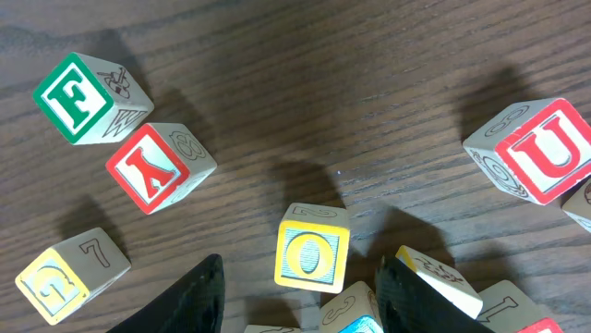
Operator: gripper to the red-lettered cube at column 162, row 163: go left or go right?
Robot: Left
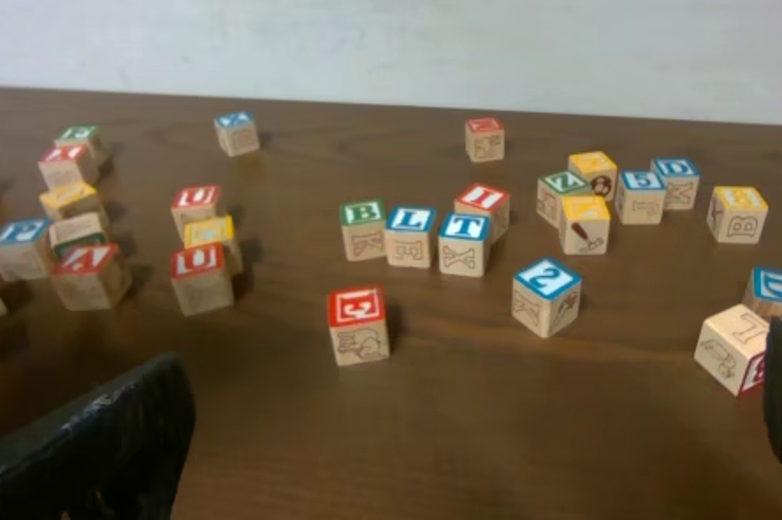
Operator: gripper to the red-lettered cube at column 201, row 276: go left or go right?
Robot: Left
